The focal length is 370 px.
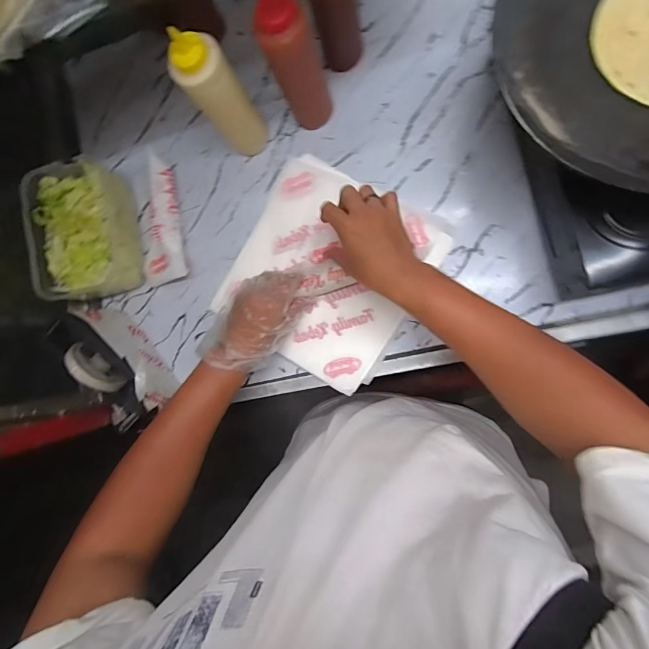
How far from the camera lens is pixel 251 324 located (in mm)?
464

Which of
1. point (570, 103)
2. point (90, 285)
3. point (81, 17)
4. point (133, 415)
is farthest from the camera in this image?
point (90, 285)

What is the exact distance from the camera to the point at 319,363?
20.84 inches

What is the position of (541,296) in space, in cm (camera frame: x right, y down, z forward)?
(27.7, -3.6, 48.3)

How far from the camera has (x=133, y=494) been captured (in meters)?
0.38

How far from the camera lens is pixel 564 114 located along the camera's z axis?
358 mm

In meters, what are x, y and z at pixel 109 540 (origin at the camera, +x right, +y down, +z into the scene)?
(-0.200, 0.200, 0.347)

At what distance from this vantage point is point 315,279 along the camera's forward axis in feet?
1.66

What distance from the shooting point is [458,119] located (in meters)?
0.50

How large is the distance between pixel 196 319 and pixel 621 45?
0.59 m

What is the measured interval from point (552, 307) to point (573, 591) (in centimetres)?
35.1

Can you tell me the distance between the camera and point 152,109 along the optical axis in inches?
23.27

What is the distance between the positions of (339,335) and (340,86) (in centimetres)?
35.9

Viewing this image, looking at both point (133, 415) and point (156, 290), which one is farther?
point (156, 290)

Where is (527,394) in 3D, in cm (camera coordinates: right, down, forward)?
(18.3, 6.3, 34.5)

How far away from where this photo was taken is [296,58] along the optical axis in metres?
0.40

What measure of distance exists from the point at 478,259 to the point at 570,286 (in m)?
0.11

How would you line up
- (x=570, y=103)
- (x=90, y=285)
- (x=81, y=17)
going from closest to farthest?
(x=81, y=17) → (x=570, y=103) → (x=90, y=285)

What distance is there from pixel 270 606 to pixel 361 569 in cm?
6.1

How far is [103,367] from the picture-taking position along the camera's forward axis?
51.6 cm

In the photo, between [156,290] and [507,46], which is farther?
[156,290]

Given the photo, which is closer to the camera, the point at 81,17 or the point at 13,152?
the point at 81,17

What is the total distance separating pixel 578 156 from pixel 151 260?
0.55m
